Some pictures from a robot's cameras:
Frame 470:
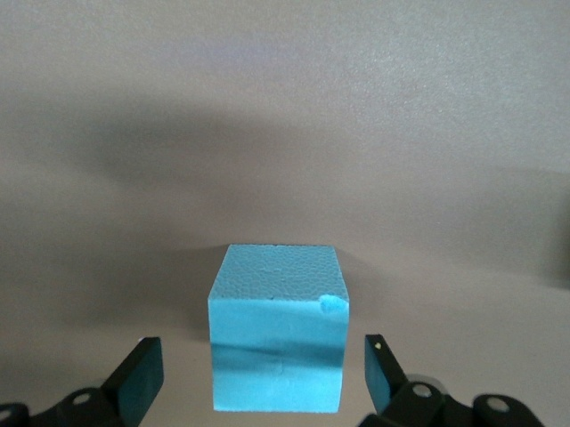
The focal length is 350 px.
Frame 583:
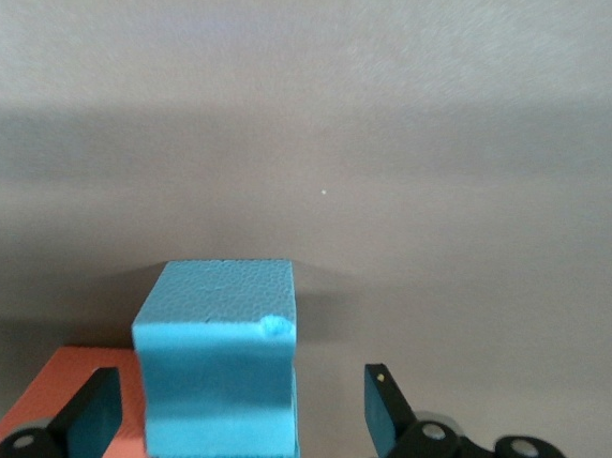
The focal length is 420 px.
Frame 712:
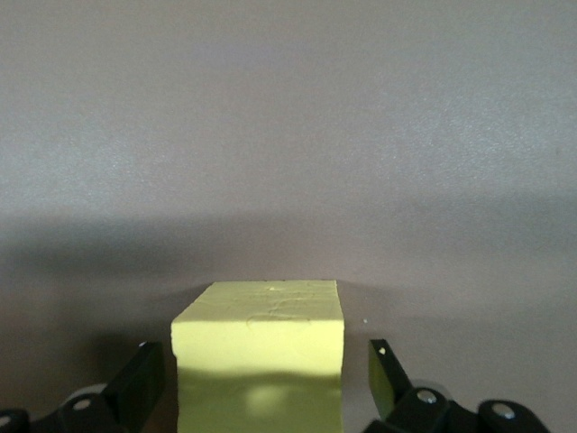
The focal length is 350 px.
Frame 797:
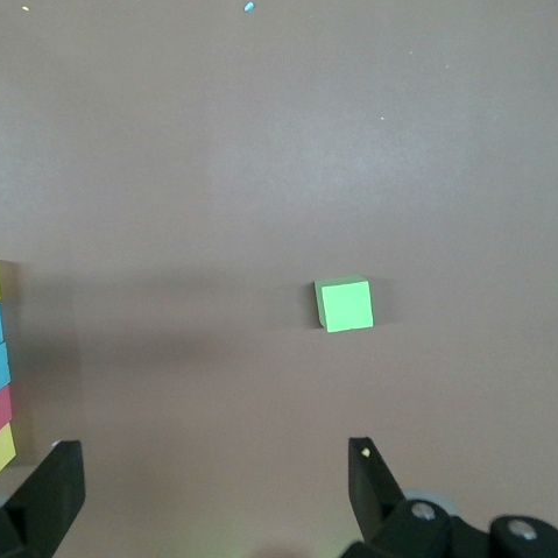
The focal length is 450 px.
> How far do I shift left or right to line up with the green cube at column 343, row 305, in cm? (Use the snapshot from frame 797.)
13.4 cm to the right
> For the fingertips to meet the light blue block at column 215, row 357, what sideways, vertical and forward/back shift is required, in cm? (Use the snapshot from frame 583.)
0.8 cm to the left, 1.6 cm up, 2.3 cm back
